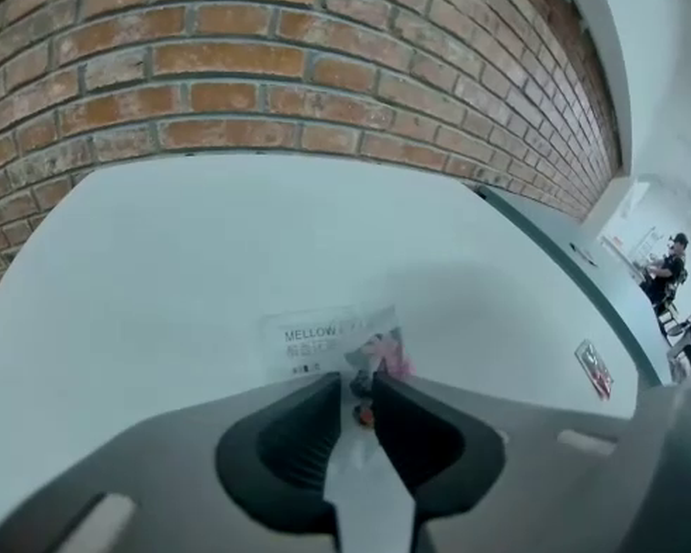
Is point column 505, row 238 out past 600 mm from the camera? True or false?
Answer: false
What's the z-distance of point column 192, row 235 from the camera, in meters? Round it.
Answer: around 0.16 m
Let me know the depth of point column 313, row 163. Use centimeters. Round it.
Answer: around 32 cm
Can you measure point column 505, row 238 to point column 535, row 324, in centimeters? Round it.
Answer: around 19 cm
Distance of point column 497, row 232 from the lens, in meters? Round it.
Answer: around 0.31 m
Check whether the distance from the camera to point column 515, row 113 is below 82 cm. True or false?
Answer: true
